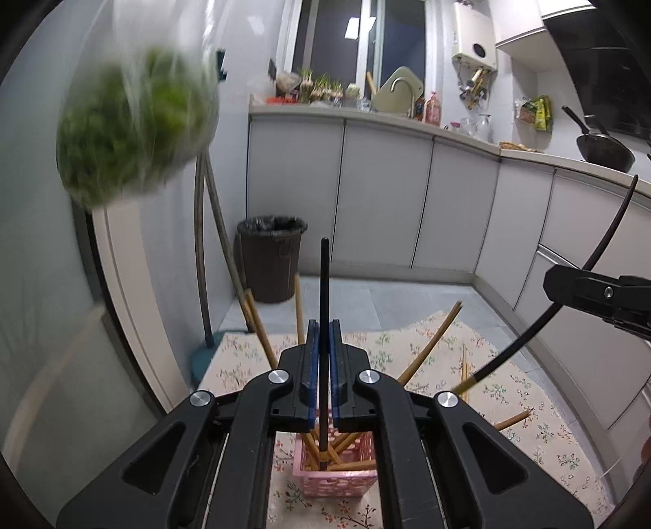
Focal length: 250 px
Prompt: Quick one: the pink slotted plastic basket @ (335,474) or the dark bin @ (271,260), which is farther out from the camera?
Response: dark bin

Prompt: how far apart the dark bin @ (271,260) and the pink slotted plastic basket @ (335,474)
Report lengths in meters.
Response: 0.797

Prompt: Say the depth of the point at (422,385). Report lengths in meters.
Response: 0.334

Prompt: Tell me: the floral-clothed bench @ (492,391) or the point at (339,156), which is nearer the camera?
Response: floral-clothed bench @ (492,391)

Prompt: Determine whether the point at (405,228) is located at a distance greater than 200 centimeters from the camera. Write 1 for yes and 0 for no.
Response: 0

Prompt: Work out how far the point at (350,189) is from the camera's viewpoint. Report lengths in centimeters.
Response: 103.7

